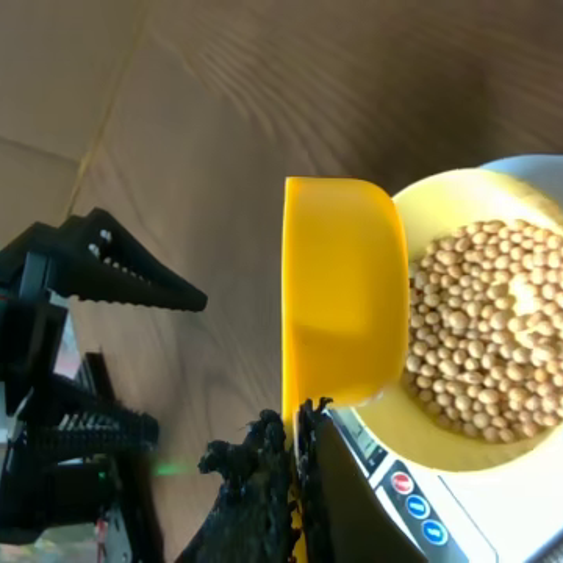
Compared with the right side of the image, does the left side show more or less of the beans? less
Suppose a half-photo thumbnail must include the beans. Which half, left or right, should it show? right
